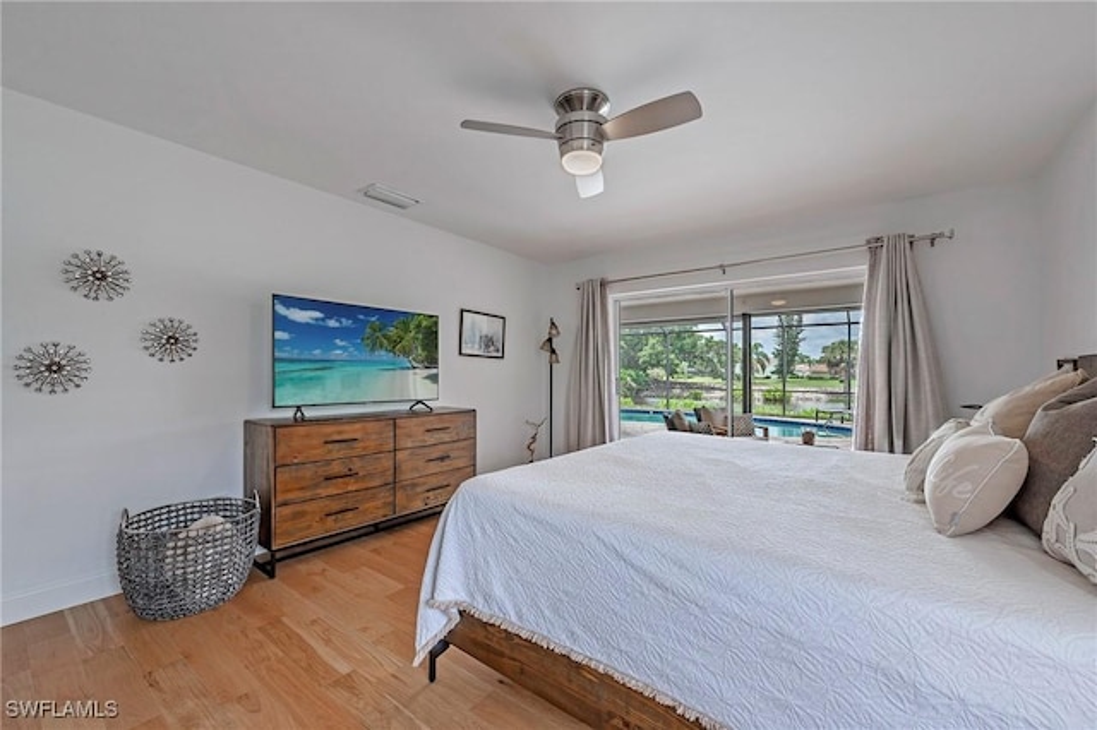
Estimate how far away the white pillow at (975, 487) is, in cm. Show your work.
Edge pixels: (975, 425), (975, 531)
Real size ≈ 28.2 cm
Size in the image = 531 - 425 = 106 px
Focal length ≈ 450 px
Distance from the camera = focal length × real size / size in the image = 450 × 28.2 / 106 = 119.7 cm
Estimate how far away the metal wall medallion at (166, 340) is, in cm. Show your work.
Edge pixels: (140, 340), (199, 340)
Real size ≈ 33.9 cm
Size in the image = 199 - 140 = 59 px
Distance from the camera = focal length × real size / size in the image = 450 × 33.9 / 59 = 258.6 cm
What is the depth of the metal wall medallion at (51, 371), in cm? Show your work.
Edge pixels: (12, 368), (91, 368)
Real size ≈ 38.6 cm
Size in the image = 91 - 12 = 79 px
Distance from the camera = focal length × real size / size in the image = 450 × 38.6 / 79 = 219.9 cm
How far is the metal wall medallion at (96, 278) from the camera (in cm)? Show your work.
Edge pixels: (61, 276), (131, 276)
Real size ≈ 36.6 cm
Size in the image = 131 - 61 = 70 px
Distance from the camera = focal length × real size / size in the image = 450 × 36.6 / 70 = 235.3 cm
